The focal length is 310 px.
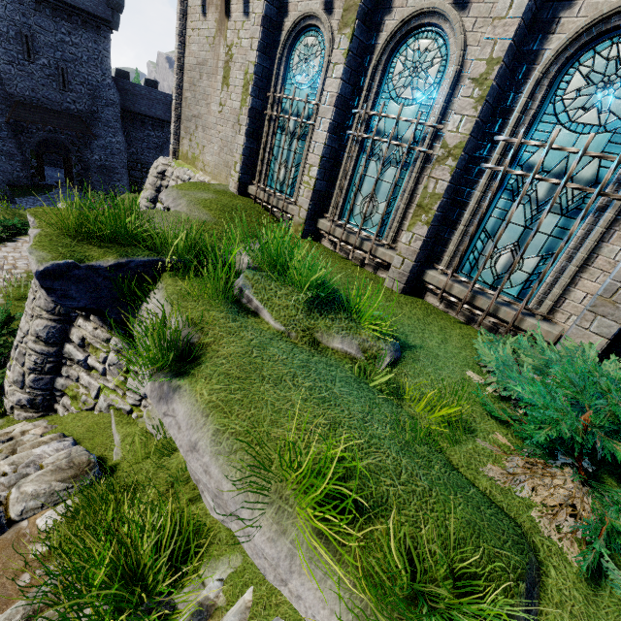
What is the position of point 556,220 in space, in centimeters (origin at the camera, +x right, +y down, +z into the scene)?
(379, -138, 479)

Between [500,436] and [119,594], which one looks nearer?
[119,594]

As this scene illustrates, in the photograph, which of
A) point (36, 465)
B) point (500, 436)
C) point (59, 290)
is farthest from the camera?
point (36, 465)

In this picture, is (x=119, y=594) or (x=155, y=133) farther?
(x=155, y=133)

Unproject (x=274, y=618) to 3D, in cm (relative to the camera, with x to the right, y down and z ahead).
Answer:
(-28, 237, 239)

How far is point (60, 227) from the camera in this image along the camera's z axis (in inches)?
176

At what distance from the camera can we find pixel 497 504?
2.85m

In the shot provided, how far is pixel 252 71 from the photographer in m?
8.00

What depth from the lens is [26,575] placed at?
9.89 feet

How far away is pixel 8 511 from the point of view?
138 inches

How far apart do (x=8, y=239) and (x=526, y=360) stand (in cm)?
1894

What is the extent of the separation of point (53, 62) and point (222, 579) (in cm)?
3902

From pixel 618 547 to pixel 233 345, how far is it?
3849 millimetres

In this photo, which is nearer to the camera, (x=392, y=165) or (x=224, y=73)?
(x=392, y=165)

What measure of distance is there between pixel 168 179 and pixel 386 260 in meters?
9.59

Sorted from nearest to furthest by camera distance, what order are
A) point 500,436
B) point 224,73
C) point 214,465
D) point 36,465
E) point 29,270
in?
point 214,465 < point 500,436 < point 36,465 < point 224,73 < point 29,270

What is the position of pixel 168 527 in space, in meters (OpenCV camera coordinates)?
(-1.29, 1.97, 2.82)

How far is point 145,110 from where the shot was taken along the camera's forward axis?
3303 cm

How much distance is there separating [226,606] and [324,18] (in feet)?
31.8

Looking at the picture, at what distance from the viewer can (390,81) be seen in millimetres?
6156

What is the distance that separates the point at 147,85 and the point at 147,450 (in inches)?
1758

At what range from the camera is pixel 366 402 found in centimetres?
338

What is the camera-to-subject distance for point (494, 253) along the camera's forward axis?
5434mm
